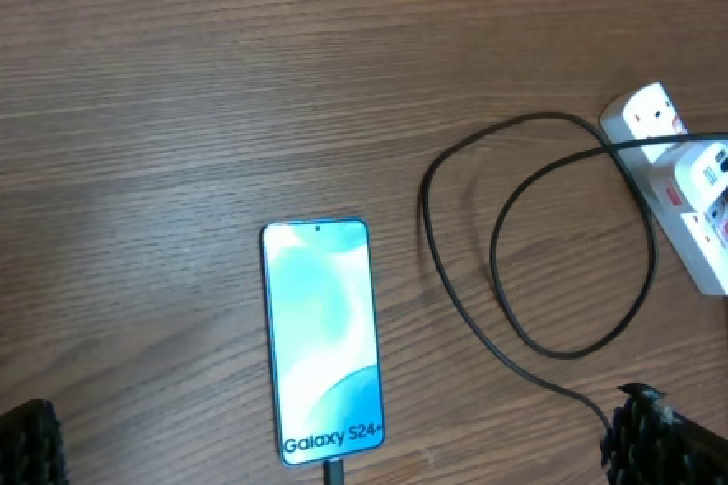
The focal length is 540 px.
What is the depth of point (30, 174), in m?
0.31
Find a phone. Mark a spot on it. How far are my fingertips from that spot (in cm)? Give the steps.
Where the fingertips would meet: pixel (315, 430), depth ≈ 9.5 cm
Phone: pixel (317, 249), depth ≈ 35.9 cm
Ahead = object depth - fingertip depth = 35.9 - 9.5 = 26.4 cm
Right of the fingertips ≈ -0.2 cm
Down from the fingertips ≈ -2.7 cm
Distance = sqrt(ahead^2 + right^2 + down^2) = sqrt(26.4^2 + (-0.2)^2 + (-2.7)^2) = 26.5 cm
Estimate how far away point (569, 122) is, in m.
0.46
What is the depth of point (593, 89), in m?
0.47
